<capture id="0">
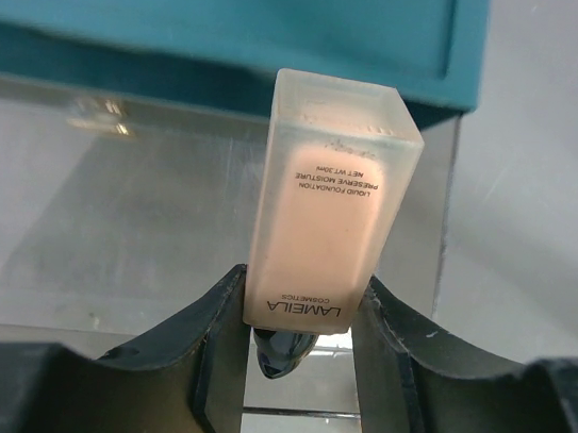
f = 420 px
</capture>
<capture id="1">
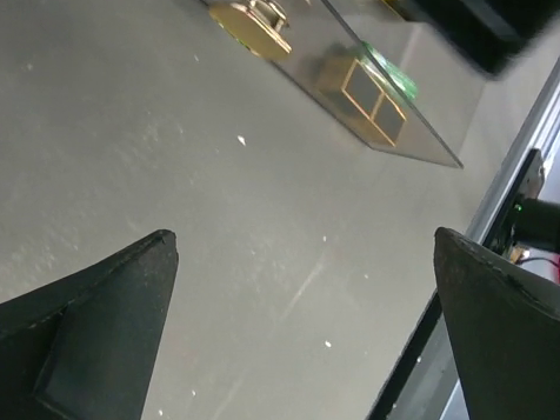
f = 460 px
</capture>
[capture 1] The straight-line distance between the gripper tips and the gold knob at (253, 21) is 3.7 inches.
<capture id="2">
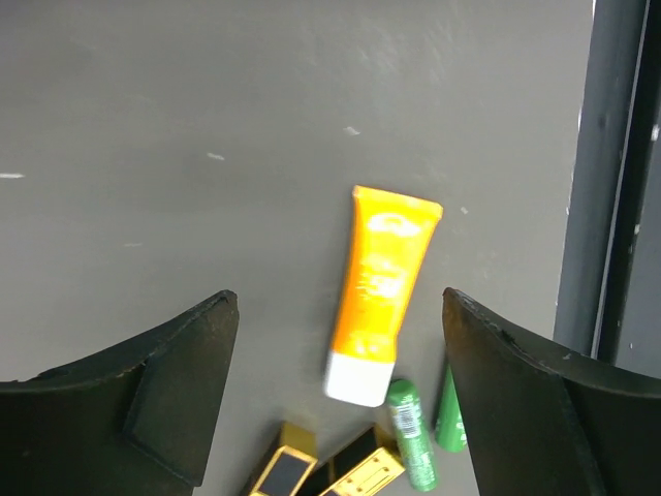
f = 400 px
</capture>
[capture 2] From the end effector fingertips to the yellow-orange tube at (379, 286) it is 2.5 inches.
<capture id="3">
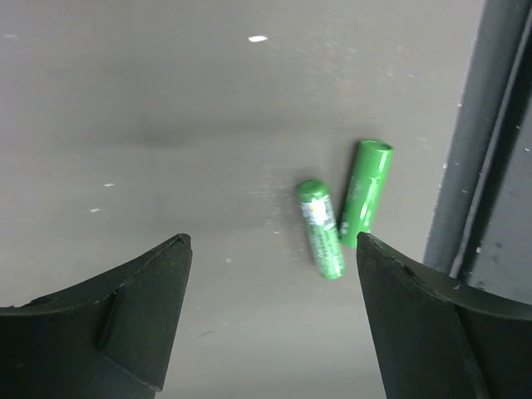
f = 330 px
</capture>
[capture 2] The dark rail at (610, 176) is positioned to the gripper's right.
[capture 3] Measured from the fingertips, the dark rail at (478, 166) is 6.4 inches away.
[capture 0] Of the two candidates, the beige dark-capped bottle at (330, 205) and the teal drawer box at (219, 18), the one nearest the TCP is the beige dark-capped bottle.
